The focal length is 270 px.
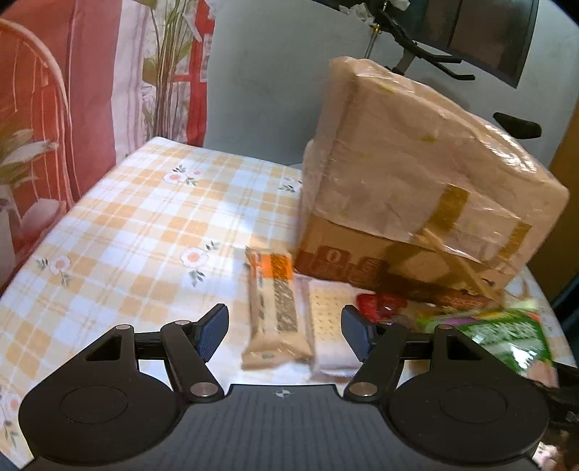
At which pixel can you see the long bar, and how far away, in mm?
(275,308), 222 mm

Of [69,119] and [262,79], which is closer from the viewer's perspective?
[69,119]

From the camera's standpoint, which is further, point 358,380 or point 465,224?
point 465,224

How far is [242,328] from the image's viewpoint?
0.232m

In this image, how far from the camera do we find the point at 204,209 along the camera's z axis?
34.2cm

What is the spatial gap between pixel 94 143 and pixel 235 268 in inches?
12.89

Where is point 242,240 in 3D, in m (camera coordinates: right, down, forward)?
(-0.047, -0.005, 0.314)

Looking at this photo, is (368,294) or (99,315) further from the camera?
(368,294)

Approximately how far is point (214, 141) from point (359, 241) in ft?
3.411

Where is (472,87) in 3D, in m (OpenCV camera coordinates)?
(0.959, -0.792, 0.931)

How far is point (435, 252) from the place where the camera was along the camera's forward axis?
240 mm

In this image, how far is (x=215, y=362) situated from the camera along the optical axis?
0.662 feet

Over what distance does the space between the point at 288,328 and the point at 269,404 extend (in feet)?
0.520

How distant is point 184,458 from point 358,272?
25.9 cm

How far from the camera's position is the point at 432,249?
23.3cm

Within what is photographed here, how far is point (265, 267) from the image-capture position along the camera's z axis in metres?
0.254

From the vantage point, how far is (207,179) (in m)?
0.397

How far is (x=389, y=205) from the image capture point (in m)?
0.216
